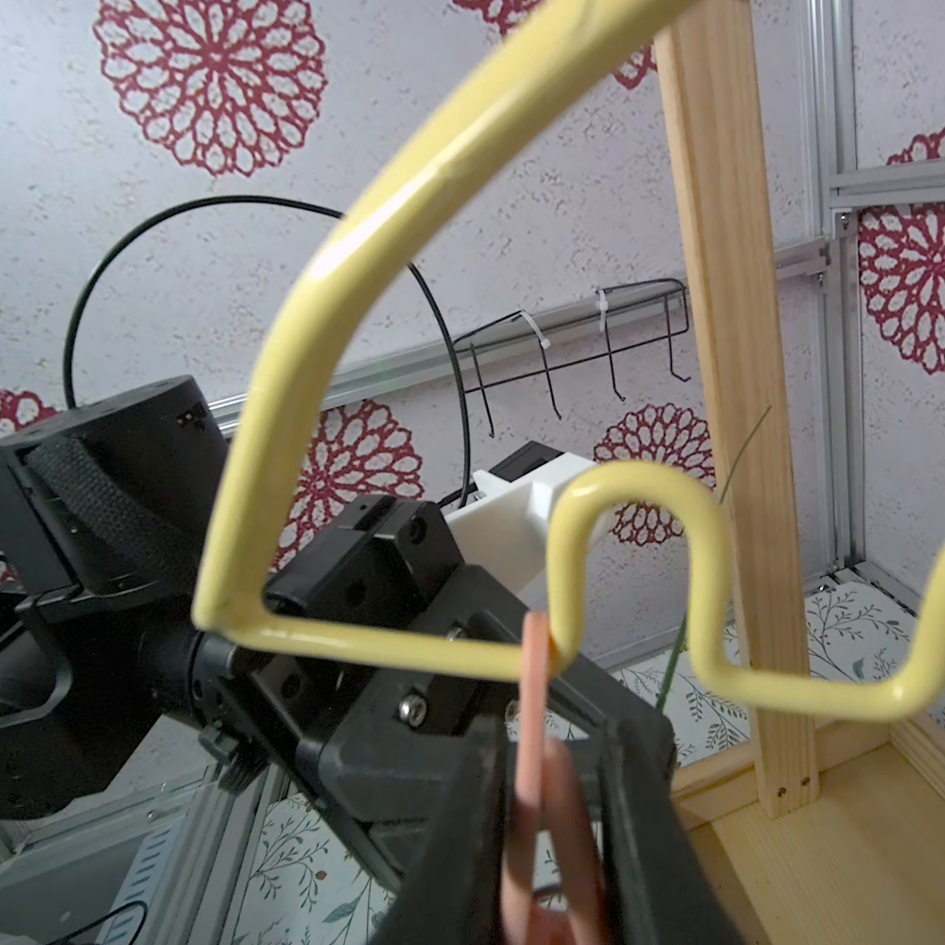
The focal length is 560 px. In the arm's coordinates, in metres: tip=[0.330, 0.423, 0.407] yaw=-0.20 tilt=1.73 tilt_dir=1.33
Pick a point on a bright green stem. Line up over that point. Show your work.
Bright green stem: pixel (756, 425)
Where the gripper would land: (557, 753)
Offset right in the image ≈ 0.115 m
Offset up in the image ≈ 0.256 m
Image right, in the arm's axes = (cos(yaw), sin(yaw)) = (cos(-0.20), sin(-0.20)) = (0.980, -0.199)
Image up, in the arm's axes = (-sin(yaw), cos(yaw)) = (0.199, 0.980)
Move = offset right × image right + offset up × image up = 0.115 × (0.980, -0.199) + 0.256 × (0.199, 0.980) = (0.164, 0.228) m
New position = tip + move = (0.330, 0.423) + (0.164, 0.228) = (0.494, 0.651) m
Distance to move = √(0.164² + 0.228²) = 0.281 m
Lined up before the move (within 0.02 m)? 0.281 ≥ 0.02, so no
